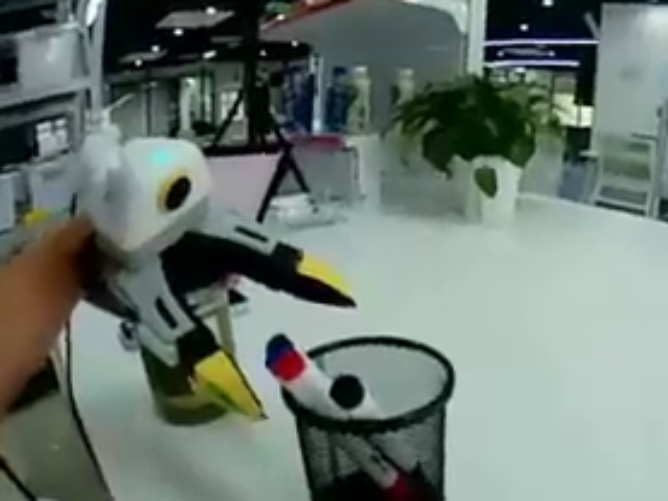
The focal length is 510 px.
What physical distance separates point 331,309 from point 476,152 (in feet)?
1.798

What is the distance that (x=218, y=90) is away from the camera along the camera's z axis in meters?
5.645

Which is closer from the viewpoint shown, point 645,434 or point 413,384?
point 413,384

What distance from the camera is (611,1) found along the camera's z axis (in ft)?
14.226

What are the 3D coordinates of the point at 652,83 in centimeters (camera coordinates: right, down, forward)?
(297.8, -183.1, 415.4)

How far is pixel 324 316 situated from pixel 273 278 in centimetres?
23.3

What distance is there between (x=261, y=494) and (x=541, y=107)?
952mm

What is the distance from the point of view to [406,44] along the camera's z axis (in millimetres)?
1391

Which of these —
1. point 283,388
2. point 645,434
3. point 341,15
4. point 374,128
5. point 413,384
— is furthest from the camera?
point 374,128

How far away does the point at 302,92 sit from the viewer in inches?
62.48

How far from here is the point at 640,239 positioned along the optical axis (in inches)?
33.76

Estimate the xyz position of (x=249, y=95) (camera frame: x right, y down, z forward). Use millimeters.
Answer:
(-234, -400, 1266)

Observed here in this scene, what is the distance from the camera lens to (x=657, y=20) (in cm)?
398.2

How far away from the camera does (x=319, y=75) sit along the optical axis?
5.465 ft

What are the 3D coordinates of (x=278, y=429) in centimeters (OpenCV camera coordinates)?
(-4.7, 13.4, 37.2)

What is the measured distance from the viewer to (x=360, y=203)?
47.54 inches

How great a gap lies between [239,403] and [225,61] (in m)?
5.909

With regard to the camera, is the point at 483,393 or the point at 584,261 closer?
the point at 483,393

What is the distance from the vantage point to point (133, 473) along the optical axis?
0.333 m

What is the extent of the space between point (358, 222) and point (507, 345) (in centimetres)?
61.5

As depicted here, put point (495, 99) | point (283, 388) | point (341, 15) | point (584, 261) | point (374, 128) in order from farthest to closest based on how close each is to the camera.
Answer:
point (374, 128), point (341, 15), point (495, 99), point (584, 261), point (283, 388)

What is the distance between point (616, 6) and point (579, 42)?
0.585 m

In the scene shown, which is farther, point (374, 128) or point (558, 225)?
point (374, 128)
